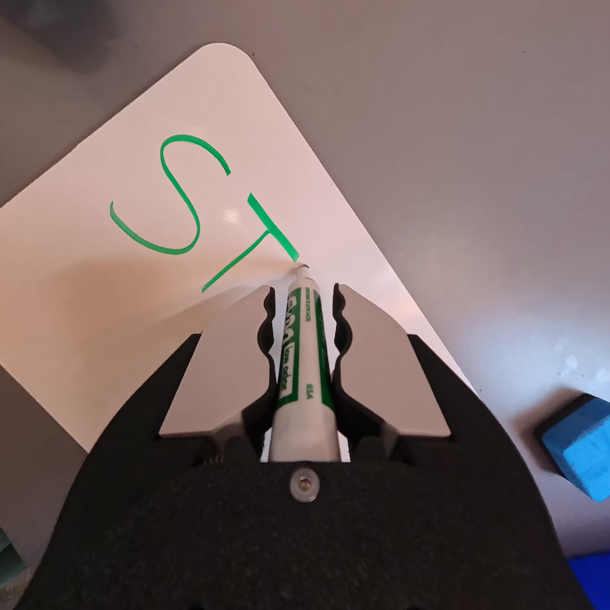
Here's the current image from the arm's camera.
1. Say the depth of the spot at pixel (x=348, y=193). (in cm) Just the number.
15.8
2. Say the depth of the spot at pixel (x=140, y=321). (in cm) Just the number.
16.1
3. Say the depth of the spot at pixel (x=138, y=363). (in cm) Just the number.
16.3
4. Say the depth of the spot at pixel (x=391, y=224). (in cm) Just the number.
16.2
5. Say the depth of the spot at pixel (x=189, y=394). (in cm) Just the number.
7.2
